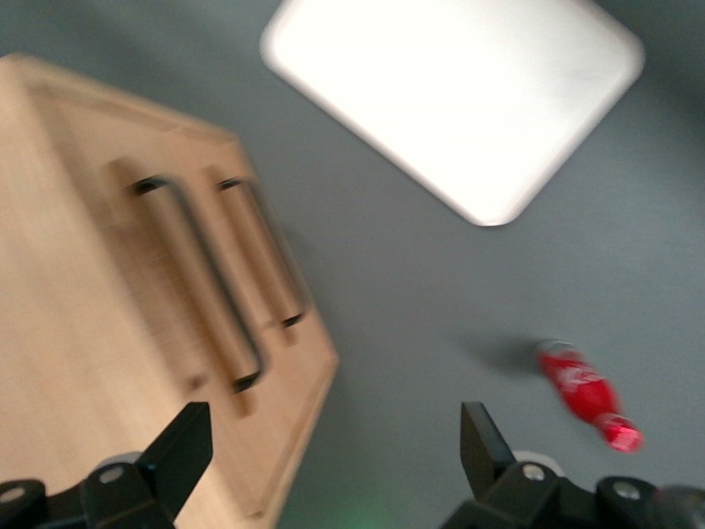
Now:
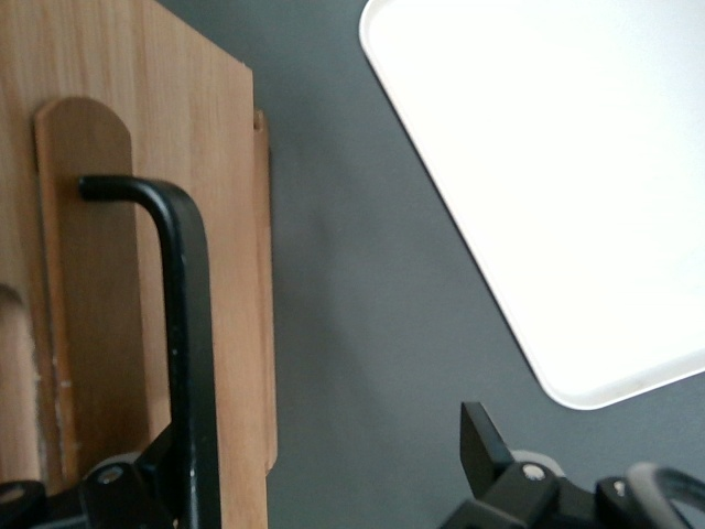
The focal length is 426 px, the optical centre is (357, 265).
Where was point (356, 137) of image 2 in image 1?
[292, 123]
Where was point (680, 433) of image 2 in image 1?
[557, 213]
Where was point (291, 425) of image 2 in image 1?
[331, 330]
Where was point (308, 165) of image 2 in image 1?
[270, 154]
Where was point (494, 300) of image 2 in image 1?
[419, 185]
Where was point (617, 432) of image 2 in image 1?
[524, 230]
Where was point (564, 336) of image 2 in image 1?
[469, 187]
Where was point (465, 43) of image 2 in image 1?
[333, 39]
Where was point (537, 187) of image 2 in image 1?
[413, 106]
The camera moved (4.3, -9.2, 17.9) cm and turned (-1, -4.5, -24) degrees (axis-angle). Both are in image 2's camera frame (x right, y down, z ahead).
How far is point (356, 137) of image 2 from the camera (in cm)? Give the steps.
In image 1: (292, 123)
Lens distortion: small
Without the rotation = (292, 123) rotated by (1, 4.5, 24) degrees = (390, 108)
Shift in x = 390 - 356 = 34 px
Pixels from centre = 390 - 357 = 33 px
Depth = (focal length * move right - pixels from centre * move ahead) / shift = (426 * 4.3 - 33 * 17.9) / 34 = (1831.8 - 590.7) / 34 = 1241.1 / 34 = 36.5 cm
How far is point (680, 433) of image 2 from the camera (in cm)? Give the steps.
In image 1: (557, 213)
Lens distortion: small
Without the rotation = (557, 213) rotated by (1, 4.5, 24) degrees = (604, 300)
Shift in y = 300 - 433 = -133 px
Pixels from centre = 300 - 265 = 35 px
Depth = (focal length * move down - pixels from centre * move ahead) / shift = (426 * (-9.2) - 35 * 17.9) / (-133) = (-3919.2 - 626.5) / (-133) = -4545.7 / (-133) = 34.2 cm
